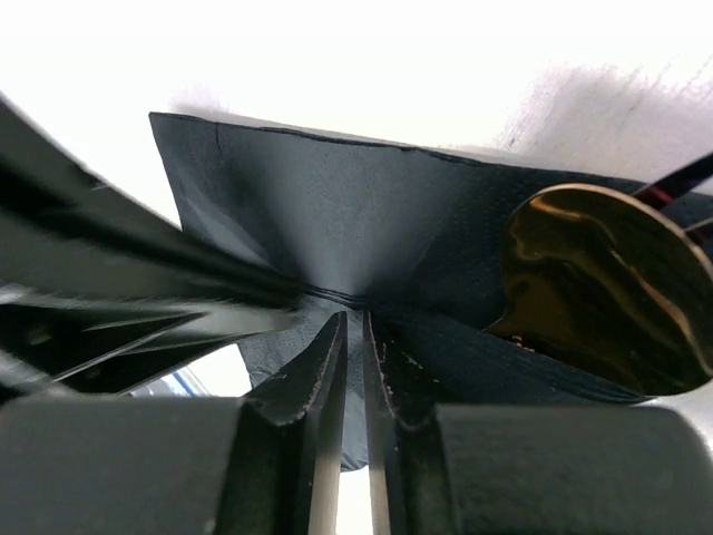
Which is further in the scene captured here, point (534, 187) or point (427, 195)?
point (427, 195)

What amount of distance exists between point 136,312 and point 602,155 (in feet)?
0.449

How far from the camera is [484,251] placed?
11.8 centimetres

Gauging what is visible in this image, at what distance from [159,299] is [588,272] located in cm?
12.2

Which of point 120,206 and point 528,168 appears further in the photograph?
point 120,206

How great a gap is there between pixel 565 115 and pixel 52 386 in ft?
0.533

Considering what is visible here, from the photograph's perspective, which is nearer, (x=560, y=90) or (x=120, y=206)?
(x=560, y=90)

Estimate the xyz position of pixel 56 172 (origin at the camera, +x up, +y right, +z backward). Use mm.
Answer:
(27, -84, -121)

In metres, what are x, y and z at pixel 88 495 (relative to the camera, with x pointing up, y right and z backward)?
(-0.016, -0.018, -0.029)

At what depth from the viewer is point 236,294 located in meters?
0.154

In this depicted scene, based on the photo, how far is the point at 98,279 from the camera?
0.121 metres

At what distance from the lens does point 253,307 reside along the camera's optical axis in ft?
0.526

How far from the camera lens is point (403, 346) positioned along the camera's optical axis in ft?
0.478

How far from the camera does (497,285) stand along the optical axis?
0.119 metres

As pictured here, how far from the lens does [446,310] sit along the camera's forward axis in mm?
133

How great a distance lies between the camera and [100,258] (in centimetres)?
12.1
